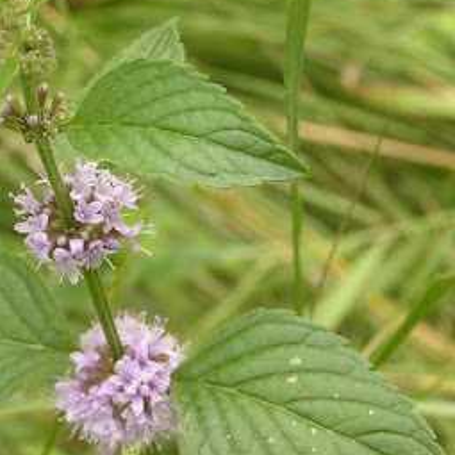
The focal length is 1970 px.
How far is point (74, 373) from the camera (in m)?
0.293
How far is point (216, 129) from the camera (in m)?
0.253
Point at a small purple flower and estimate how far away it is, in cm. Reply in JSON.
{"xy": [122, 386], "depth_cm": 28.1}
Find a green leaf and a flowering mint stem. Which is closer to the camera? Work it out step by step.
Green leaf: pixel (175, 129), depth ≈ 25.6 cm
Flowering mint stem: pixel (104, 322), depth ≈ 28.2 cm
Comparison: 25.6 < 28.2
Closer: green leaf
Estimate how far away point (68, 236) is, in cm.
27.1
